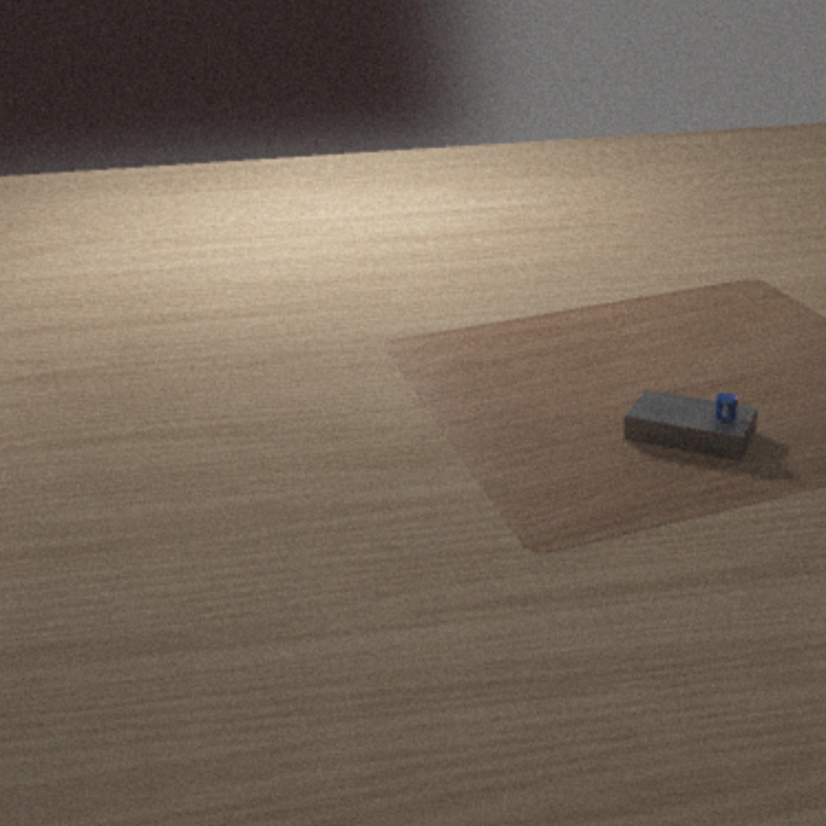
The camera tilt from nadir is 63 deg.
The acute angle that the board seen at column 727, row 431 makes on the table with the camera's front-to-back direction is 60 deg.
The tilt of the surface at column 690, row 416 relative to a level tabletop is 2 deg.
